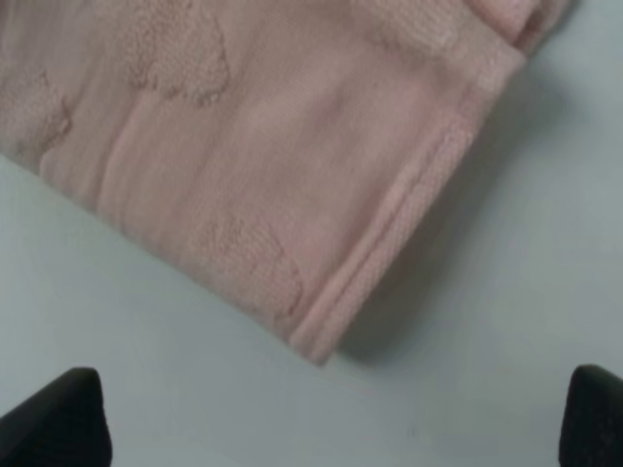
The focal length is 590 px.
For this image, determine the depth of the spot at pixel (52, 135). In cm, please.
19.1 centimetres
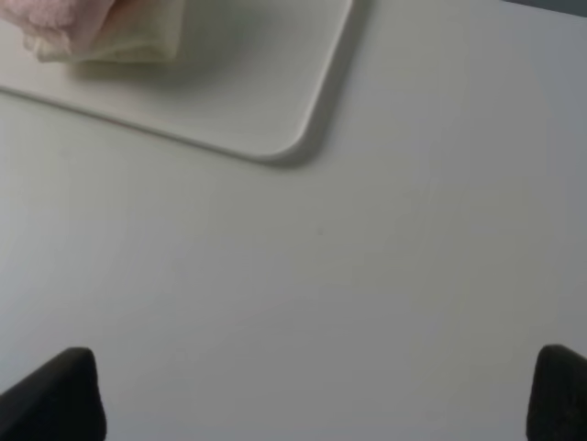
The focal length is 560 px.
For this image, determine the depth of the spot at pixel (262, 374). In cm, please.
37.0 centimetres
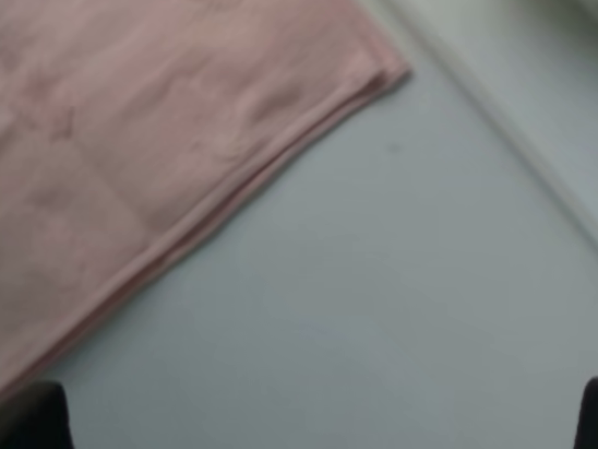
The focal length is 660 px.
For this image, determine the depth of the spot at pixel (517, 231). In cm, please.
26.5 centimetres
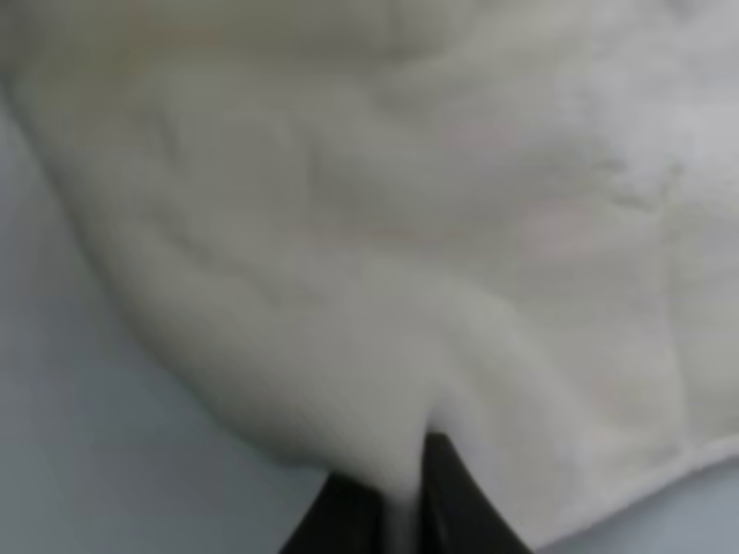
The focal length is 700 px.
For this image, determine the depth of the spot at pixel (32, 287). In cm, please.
14.9 centimetres
